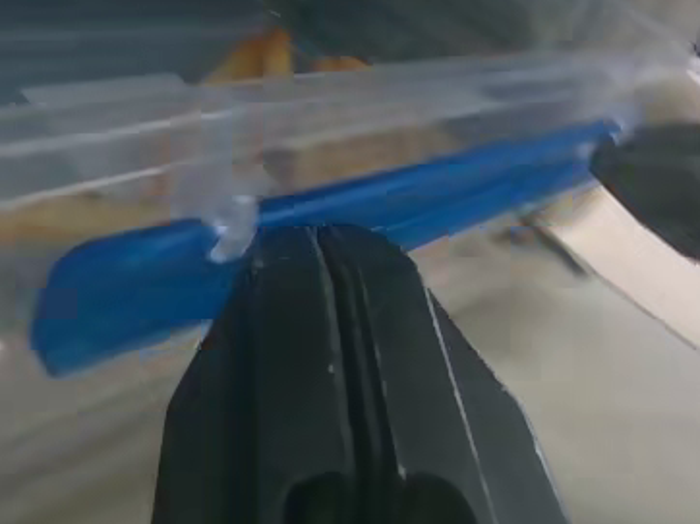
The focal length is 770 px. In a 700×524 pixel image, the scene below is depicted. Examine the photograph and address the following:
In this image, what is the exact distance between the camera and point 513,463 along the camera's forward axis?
0.06 m

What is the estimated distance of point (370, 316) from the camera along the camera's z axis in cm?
7.2

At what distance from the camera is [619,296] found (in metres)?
0.34

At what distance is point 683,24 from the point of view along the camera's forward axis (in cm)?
24.6

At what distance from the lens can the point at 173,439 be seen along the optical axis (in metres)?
0.07

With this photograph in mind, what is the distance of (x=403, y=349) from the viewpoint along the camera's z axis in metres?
0.07

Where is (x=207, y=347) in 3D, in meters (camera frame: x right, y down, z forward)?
(-0.013, 0.008, 0.071)

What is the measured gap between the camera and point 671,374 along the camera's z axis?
1.019 ft

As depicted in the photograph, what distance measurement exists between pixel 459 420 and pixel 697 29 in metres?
0.23

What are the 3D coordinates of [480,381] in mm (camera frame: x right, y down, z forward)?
(11, 10, 69)

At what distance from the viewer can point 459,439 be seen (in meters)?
0.06

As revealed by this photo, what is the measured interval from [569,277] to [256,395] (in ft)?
0.94

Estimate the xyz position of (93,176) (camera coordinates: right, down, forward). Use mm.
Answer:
(-28, -9, 81)

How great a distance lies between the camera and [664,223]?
173 millimetres
